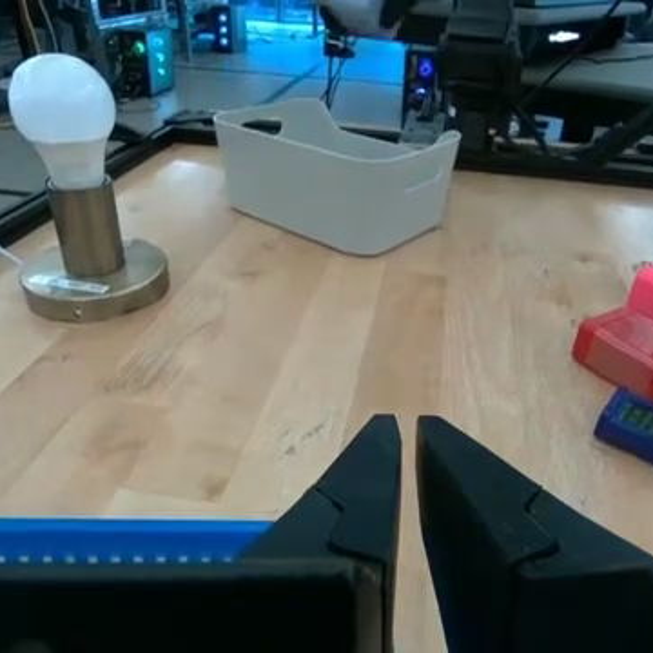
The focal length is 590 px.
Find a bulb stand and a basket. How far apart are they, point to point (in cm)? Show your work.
Bulb stand: at (98, 278), depth ≈ 40.0 cm
Basket: at (340, 187), depth ≈ 46.4 cm
Gap in the image plane ≈ 18.1 cm
Depth gap = 46.4 - 40.0 = 6.4 cm
Distance = √(gap in the image plane² + depth gap²) = √(18.1² + 6.4²) = 19.2 cm
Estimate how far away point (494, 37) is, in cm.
63.2
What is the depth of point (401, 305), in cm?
42.7
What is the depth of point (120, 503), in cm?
26.8
